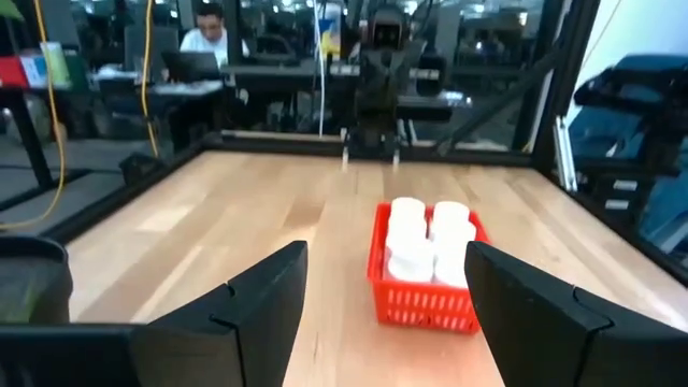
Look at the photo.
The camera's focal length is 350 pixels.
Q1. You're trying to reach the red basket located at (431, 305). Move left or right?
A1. right

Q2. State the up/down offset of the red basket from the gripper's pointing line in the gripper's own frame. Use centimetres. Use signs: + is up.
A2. -13.6

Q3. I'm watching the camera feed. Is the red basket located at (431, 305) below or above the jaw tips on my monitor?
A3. below

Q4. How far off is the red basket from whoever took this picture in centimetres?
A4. 30.3

